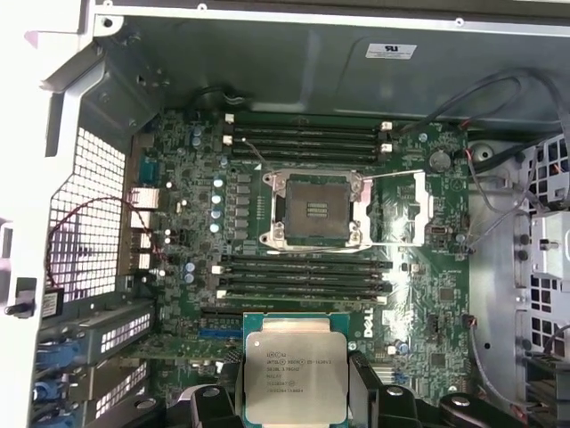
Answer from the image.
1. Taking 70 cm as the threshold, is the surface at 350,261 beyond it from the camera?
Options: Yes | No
No
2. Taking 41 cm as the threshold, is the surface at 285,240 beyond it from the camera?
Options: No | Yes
No
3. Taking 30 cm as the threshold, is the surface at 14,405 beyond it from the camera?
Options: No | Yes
No
